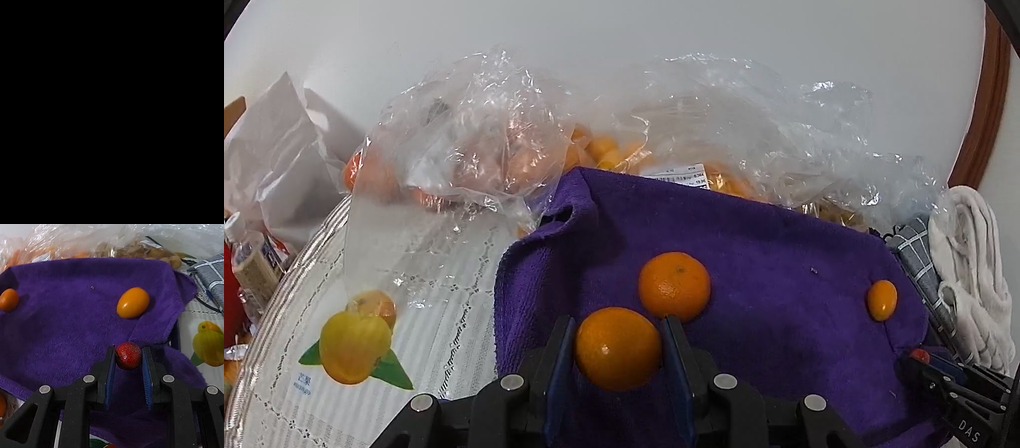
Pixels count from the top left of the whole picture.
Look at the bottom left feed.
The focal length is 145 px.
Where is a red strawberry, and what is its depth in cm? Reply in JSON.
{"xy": [128, 356], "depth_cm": 10.9}
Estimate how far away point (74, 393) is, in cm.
6.3
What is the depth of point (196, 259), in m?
0.260
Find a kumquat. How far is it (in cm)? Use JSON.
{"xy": [132, 302], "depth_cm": 15.8}
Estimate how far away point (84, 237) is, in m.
0.229
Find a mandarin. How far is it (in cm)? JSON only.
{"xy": [8, 299], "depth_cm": 17.2}
